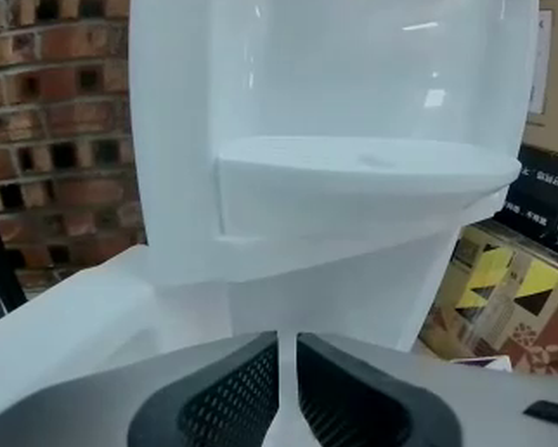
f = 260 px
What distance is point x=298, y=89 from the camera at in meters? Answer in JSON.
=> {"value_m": 0.12}
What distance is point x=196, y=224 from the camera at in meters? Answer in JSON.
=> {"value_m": 0.10}
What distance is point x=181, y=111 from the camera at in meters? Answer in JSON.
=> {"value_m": 0.08}
